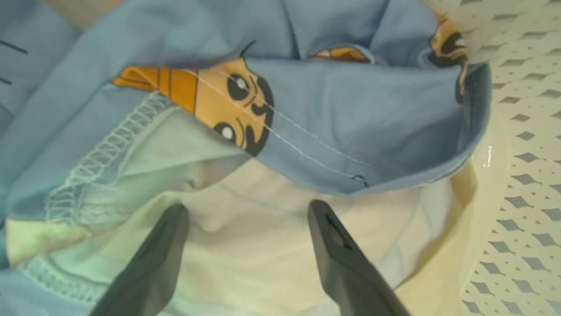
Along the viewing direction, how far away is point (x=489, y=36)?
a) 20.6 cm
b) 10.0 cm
b
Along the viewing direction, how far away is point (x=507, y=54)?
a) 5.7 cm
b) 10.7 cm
b
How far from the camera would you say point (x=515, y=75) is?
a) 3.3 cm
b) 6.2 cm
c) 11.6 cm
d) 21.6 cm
c
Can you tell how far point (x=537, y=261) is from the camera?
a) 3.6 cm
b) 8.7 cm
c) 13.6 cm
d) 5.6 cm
c
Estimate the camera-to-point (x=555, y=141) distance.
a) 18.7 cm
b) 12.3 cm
b
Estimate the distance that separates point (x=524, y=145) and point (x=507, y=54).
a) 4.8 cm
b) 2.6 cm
a
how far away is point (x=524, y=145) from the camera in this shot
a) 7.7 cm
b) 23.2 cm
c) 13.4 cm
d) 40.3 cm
c
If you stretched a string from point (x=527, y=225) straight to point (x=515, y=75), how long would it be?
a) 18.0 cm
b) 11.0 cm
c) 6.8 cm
c
